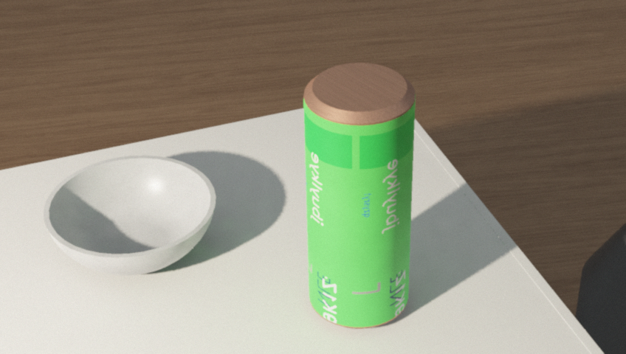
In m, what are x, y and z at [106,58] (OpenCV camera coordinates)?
(-0.263, -0.151, 1.520)

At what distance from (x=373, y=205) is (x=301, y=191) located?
15.6 centimetres

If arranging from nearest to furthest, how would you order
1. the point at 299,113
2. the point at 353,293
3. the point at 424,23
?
the point at 353,293, the point at 299,113, the point at 424,23

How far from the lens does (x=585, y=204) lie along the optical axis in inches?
49.12

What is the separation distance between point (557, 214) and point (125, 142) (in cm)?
49.1

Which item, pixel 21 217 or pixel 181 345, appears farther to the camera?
pixel 21 217

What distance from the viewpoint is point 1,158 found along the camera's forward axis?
133.8 centimetres

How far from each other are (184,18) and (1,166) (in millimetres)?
387

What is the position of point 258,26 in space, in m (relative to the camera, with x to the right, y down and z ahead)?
(-0.072, -0.200, 1.583)

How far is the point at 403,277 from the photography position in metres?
0.614

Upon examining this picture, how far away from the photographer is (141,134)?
4.505 feet

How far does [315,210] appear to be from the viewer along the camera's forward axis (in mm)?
588

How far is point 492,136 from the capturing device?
1357 millimetres

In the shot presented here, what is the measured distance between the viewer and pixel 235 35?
1564 millimetres

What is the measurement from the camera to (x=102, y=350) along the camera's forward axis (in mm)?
613

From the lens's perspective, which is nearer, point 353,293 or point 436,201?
point 353,293

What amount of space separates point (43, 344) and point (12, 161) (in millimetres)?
748

